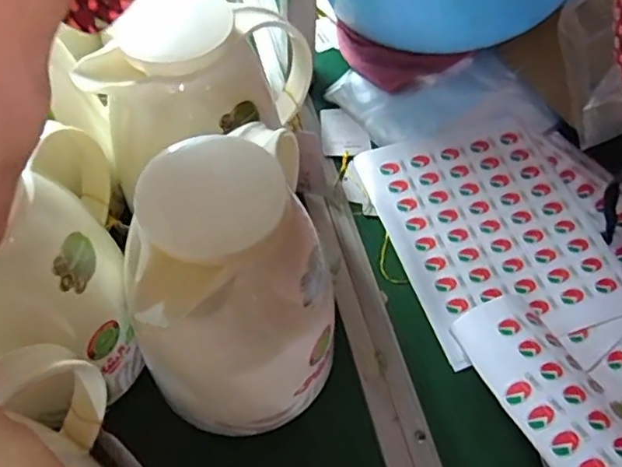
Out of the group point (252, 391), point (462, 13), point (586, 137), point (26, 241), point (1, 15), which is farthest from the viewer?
point (462, 13)

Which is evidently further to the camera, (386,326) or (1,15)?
(386,326)

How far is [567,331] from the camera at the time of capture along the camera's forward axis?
0.50m

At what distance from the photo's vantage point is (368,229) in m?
0.56

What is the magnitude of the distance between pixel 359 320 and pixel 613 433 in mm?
201

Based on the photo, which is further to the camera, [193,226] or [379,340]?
[379,340]

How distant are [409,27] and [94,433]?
0.52 m

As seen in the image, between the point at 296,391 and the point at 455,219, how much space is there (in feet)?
0.79

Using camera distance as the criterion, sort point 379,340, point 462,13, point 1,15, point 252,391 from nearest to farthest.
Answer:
point 1,15
point 252,391
point 379,340
point 462,13

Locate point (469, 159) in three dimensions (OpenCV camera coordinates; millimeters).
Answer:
(158, -73, 604)

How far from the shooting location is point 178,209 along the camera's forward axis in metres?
0.32

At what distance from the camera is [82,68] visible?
0.41m

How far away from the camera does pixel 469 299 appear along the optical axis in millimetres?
521

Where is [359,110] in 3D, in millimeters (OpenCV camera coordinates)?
(51, -130, 641)

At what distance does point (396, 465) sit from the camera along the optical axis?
444 millimetres

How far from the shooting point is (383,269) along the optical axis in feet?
1.77

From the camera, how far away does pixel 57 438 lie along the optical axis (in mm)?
384

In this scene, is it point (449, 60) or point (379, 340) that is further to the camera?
point (449, 60)

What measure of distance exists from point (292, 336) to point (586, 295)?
28.9 cm

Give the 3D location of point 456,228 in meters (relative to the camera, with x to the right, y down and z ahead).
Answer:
(0.135, -0.005, 0.564)

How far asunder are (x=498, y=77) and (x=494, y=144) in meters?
0.11

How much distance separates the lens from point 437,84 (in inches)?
26.40

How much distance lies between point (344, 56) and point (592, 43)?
26.3cm
